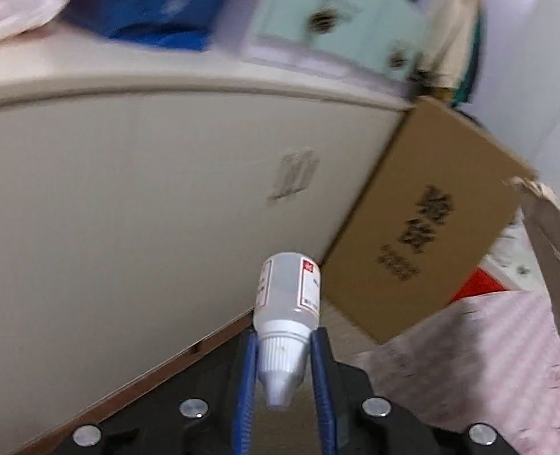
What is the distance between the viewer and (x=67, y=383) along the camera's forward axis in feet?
1.713

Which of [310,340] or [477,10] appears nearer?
[310,340]

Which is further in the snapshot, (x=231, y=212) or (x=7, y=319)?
(x=231, y=212)

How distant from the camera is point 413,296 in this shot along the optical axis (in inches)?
44.36

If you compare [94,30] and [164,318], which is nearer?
[94,30]

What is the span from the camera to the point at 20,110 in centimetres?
23.3

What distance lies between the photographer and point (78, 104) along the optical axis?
0.921 feet

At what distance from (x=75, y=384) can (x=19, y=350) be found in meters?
0.209

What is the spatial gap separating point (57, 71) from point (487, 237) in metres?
1.098

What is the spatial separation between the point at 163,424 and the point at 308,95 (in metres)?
0.588

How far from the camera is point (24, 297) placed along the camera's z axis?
0.348 meters

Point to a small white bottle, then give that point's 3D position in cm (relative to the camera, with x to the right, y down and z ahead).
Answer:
(288, 305), at (0.3, 2.6, 11.6)

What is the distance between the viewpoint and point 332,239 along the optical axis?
1.277m

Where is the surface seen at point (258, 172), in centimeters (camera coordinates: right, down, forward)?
(-3.8, -9.7, 61.6)

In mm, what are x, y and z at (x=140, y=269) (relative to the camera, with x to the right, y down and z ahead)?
(-219, 64, 518)

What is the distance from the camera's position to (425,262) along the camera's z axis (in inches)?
42.26

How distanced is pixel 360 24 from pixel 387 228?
2.169ft

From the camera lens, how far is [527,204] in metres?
0.125
